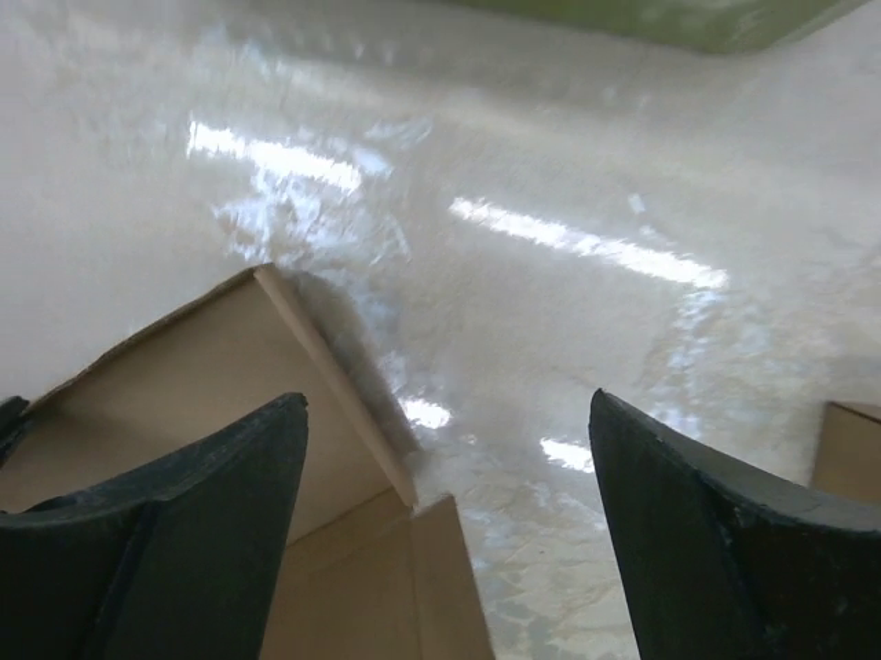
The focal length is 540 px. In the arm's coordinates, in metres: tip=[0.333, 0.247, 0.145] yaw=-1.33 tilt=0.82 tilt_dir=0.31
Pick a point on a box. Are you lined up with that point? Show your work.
Box: pixel (848, 454)
Spot straight below the gripper: (467, 359)
Offset right in the picture ≈ 0.181 m
Offset up in the picture ≈ -0.043 m
Picture right, in the arm's axes = (cos(yaw), sin(yaw)) = (cos(-1.33), sin(-1.33)) = (0.238, -0.971)
Picture up, in the arm's axes = (-sin(yaw), cos(yaw)) = (0.971, 0.238)
Move = offset right × picture right + offset up × picture up = 0.181 × (0.238, -0.971) + (-0.043) × (0.971, 0.238) = (0.001, -0.186) m
New position = tip + move = (0.333, 0.247) + (0.001, -0.186) = (0.334, 0.061) m
Length of the move = √(0.001² + (-0.186)²) = 0.186 m
Lined up (within 0.02 m)? 0.186 ≥ 0.02, so no
